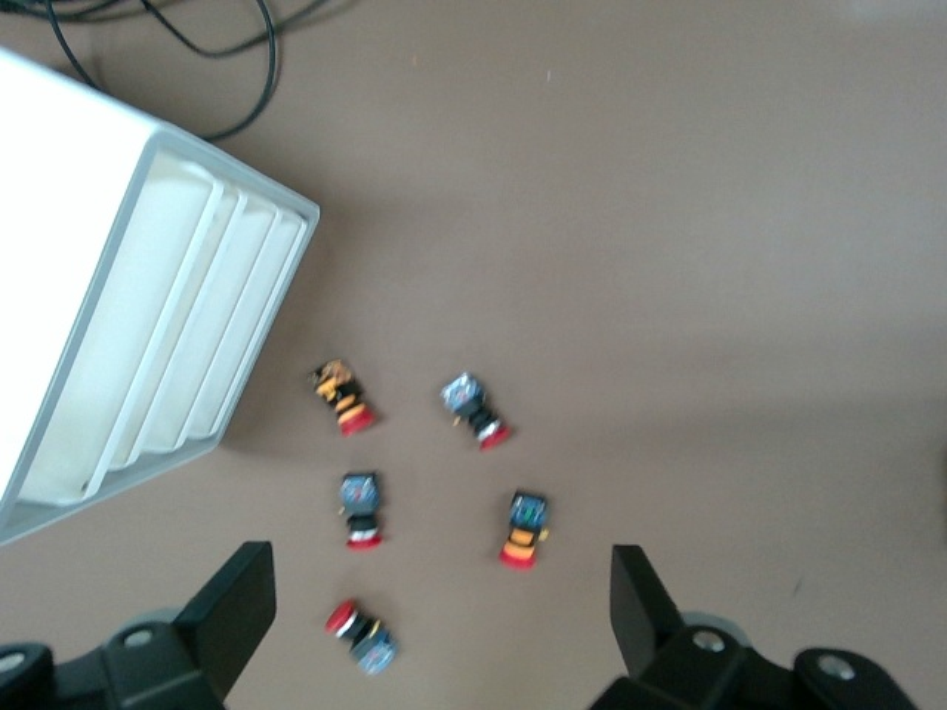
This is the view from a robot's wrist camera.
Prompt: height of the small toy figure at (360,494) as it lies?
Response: 1.2in.

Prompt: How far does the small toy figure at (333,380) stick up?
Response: 1.4in.

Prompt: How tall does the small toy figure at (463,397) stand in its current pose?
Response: 1.0in.

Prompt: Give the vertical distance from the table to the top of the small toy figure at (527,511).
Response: 1.2in.

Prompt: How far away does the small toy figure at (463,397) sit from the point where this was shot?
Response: 23.4in.

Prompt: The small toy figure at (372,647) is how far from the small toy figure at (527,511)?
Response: 9.1in.

